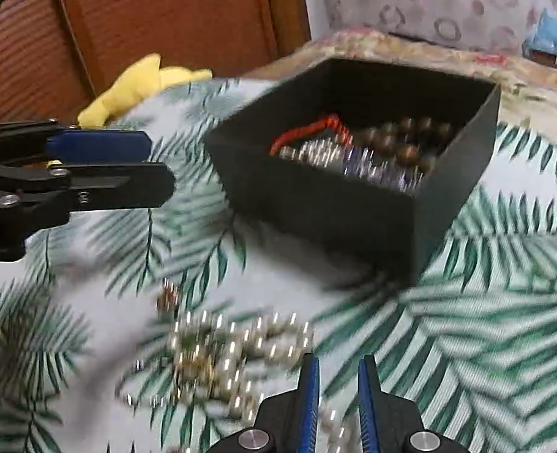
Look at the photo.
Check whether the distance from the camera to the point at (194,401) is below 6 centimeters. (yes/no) No
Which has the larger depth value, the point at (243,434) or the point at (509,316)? The point at (509,316)
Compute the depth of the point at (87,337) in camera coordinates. Roughly 19.8 centimeters
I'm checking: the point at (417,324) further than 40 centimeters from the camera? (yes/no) No
